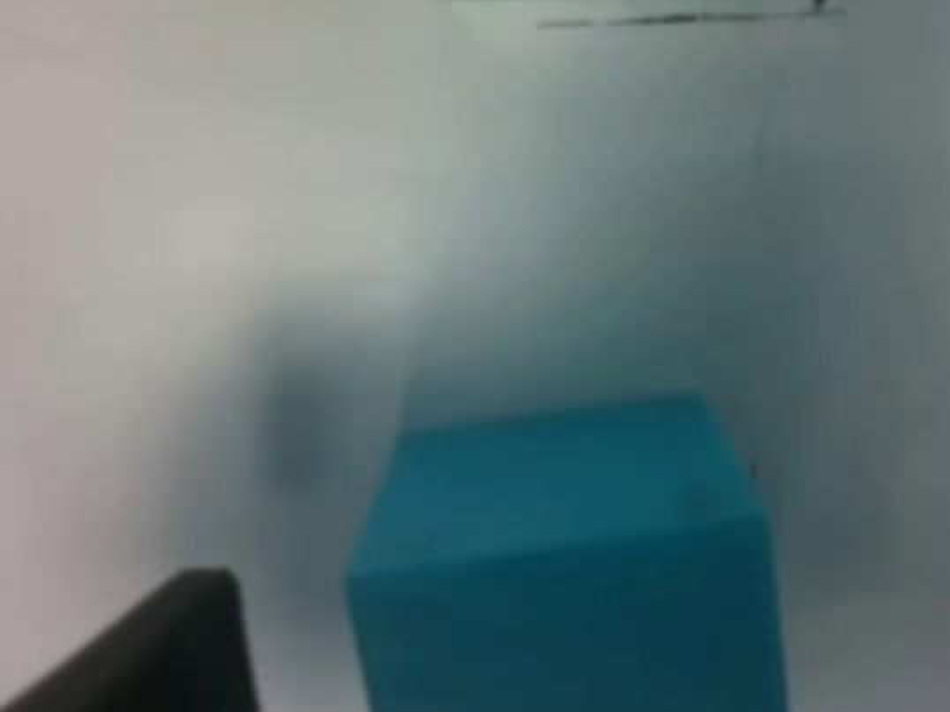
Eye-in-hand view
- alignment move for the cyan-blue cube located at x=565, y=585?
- Just 0.003m left and 0.013m up.
